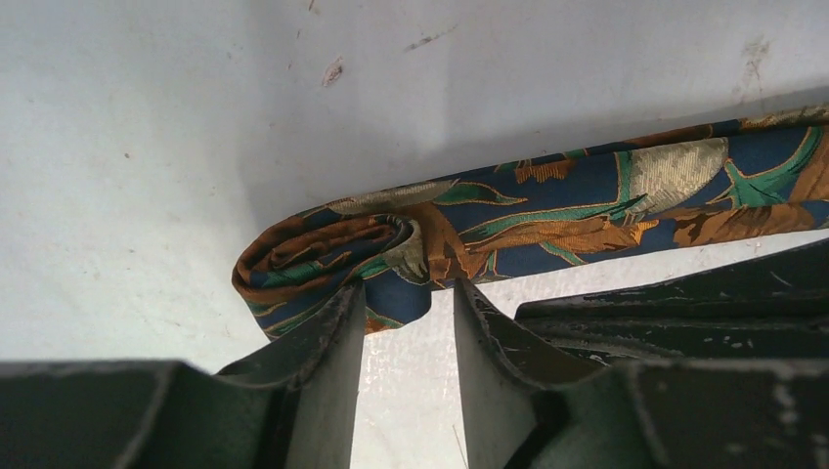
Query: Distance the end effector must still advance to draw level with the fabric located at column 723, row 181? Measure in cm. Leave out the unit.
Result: 3
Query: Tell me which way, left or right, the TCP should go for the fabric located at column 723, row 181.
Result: right
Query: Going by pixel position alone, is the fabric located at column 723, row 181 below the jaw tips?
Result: no
